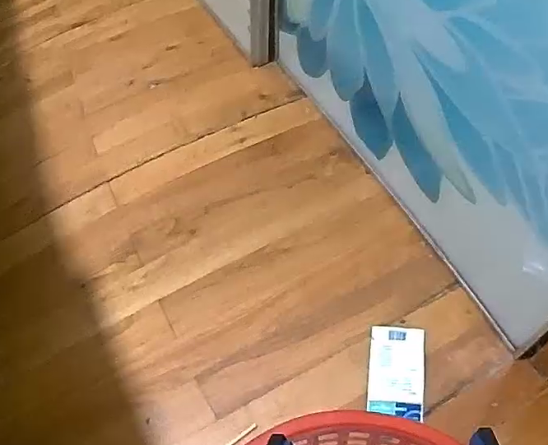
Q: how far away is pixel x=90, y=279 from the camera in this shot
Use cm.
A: The camera is 78.2 cm from pixel x=90, y=279.
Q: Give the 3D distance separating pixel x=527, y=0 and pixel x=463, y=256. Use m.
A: It comes to 0.395 m.
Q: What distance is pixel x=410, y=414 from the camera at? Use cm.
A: I'd estimate 58.7 cm.
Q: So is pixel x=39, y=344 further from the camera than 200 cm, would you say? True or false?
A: false
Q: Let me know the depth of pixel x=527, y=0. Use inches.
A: About 15.7 in from the camera.
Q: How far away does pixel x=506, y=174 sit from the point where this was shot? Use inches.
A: Pixel x=506, y=174 sits about 20.9 in away.
